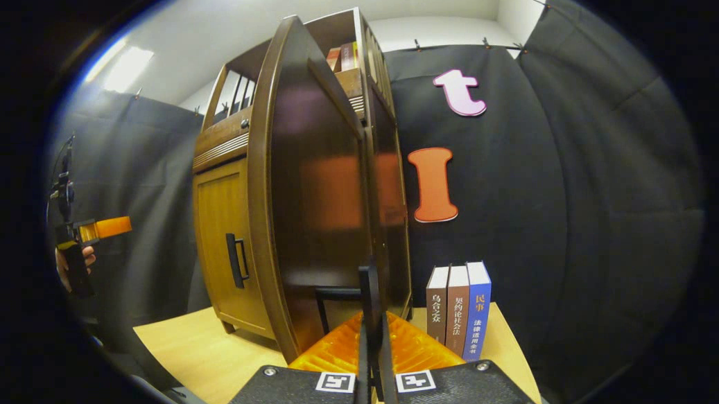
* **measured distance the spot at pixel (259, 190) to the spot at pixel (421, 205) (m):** 0.761
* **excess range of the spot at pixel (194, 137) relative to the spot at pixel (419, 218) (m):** 0.386
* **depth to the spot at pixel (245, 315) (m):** 0.480
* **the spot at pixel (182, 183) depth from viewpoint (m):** 1.142
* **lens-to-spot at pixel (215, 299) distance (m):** 0.524
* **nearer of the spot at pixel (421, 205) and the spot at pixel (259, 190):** spot at pixel (259, 190)
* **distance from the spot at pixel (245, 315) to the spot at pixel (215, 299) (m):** 0.142
